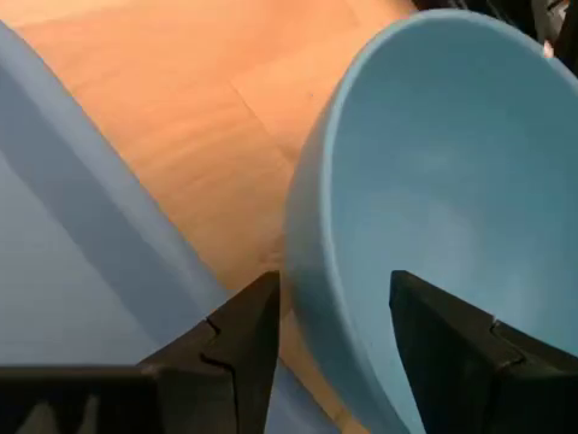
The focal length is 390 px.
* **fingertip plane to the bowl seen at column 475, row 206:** 65 mm.
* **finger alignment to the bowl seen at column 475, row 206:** Right: 68 mm, up: 1 mm.
